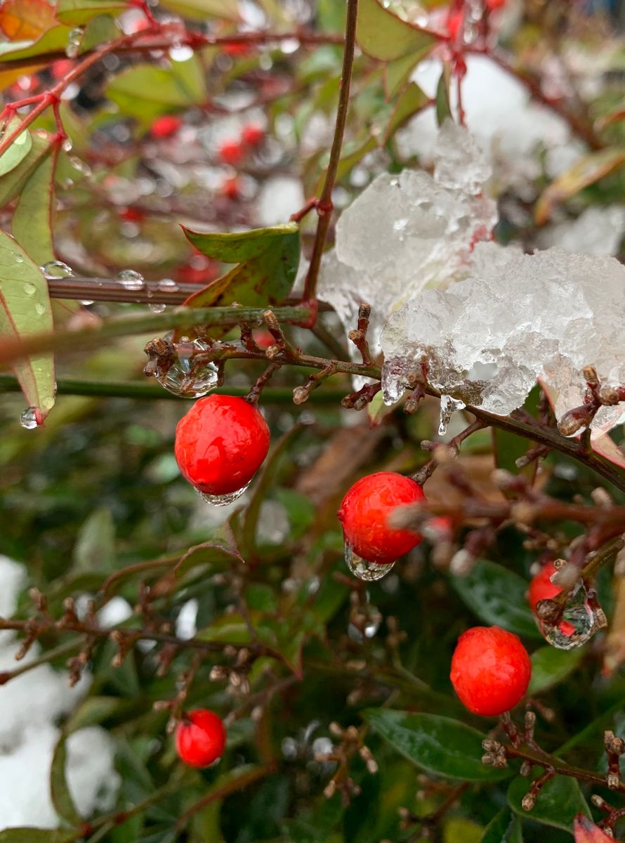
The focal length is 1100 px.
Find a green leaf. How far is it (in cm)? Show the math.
Position in the image: (435, 743)
Edge pixels: (366, 711), (505, 775)
Size in pixels = √((505 − 366)² + (775 − 711)²) = 153 px
Real size ≈ 1.5 cm
Distance from the camera = focal length × real size ÷ size in pixels = 1100 × 1.5 ÷ 153 = 10.8 cm
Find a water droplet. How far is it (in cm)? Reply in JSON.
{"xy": [572, 622], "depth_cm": 9.3}
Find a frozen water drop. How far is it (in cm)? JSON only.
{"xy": [188, 371], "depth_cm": 9.3}
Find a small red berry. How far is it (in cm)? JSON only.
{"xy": [220, 443], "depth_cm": 9.0}
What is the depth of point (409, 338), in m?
0.098
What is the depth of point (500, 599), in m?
0.122
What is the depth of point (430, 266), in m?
0.114
